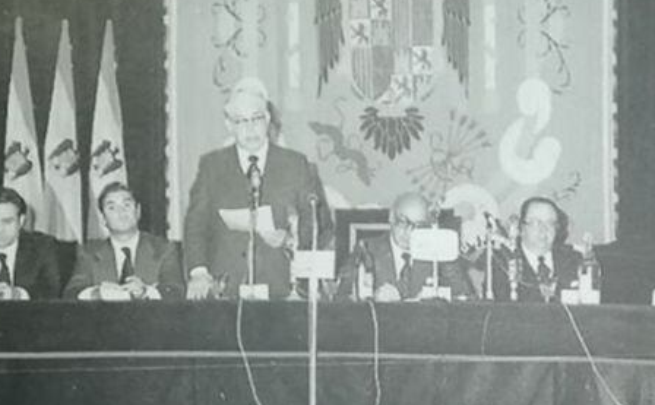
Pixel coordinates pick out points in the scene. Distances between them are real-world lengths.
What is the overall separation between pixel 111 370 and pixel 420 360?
1030 millimetres

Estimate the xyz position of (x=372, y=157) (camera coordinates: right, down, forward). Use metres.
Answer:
(0.26, -0.25, 6.79)

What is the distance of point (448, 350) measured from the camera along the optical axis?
13.2 feet

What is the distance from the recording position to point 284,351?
4044 mm

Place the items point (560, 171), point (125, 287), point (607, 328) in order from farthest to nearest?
point (560, 171)
point (125, 287)
point (607, 328)

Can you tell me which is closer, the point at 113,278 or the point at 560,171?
the point at 113,278

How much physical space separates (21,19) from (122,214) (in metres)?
2.10

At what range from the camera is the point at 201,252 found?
557 cm

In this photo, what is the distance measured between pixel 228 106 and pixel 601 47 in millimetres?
2122

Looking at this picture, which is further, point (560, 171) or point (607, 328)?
point (560, 171)

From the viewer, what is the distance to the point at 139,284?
16.1 feet

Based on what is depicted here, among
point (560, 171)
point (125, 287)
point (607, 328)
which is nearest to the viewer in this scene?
point (607, 328)

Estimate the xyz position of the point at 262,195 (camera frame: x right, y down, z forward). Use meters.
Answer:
(-0.30, -0.03, 5.65)

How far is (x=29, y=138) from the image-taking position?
696 centimetres

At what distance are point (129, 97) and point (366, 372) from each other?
3.42m

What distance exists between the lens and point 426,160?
22.2 feet

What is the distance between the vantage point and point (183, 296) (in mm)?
5442

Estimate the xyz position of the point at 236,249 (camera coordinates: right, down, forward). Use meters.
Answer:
(-0.42, 0.22, 5.63)

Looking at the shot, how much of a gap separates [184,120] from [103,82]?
510 mm

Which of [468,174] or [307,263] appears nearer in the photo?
[307,263]

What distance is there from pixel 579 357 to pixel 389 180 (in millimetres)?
2913

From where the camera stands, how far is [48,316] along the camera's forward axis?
4.08m

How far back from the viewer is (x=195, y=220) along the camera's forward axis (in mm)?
5627
